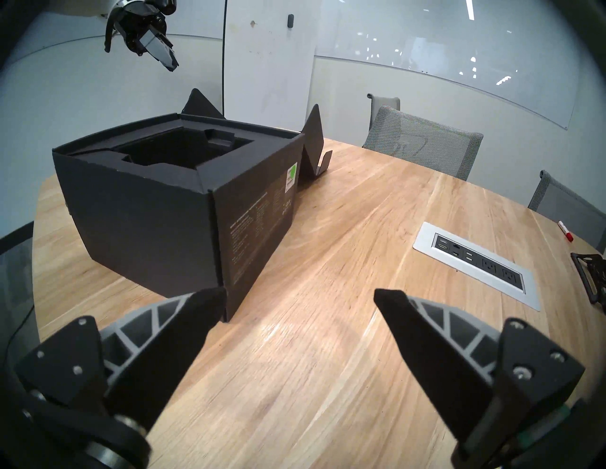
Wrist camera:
Prompt: What's the z-distance of pixel (77,175) from the camera?
(A) 392 millimeters (B) 189 millimeters
Response: (B)

Prompt: From the viewpoint of this shot, is pixel (398,411) under 70 millimeters away?
(A) Yes (B) No
Response: (B)

Prompt: Calculate the distance from pixel (299,150) to pixel (441,56).
(A) 1587 millimeters (B) 2519 millimeters
Response: (B)

Prompt: Depth of pixel (505,78) from the viewer?
(A) 720 millimeters (B) 1580 millimeters
Response: (B)

